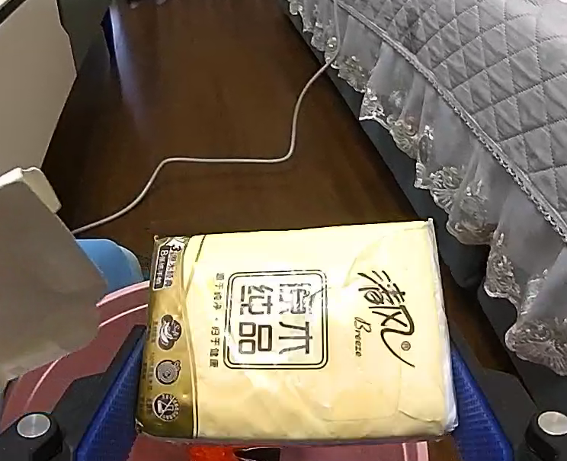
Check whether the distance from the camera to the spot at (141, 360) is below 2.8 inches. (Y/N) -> N
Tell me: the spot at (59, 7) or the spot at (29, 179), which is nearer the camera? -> spot at (29, 179)
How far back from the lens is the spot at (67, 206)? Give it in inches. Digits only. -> 30.7
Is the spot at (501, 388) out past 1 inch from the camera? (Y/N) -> Y
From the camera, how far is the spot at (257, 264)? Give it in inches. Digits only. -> 4.2
